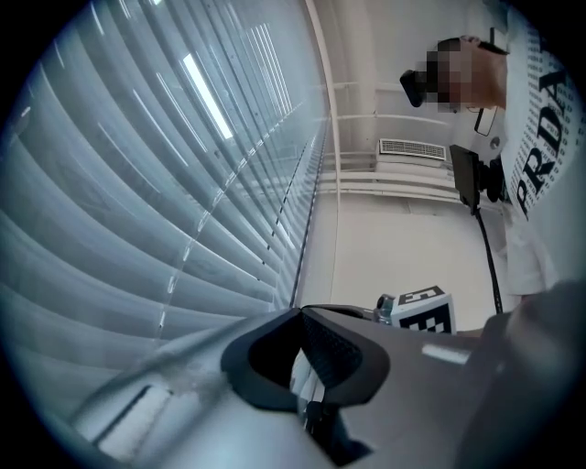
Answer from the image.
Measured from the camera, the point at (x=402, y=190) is 142 centimetres away.
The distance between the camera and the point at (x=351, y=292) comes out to 124 centimetres.
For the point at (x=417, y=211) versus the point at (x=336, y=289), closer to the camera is the point at (x=336, y=289).
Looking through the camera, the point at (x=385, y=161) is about 137 centimetres away.
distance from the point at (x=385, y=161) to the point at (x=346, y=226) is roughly 94 centimetres
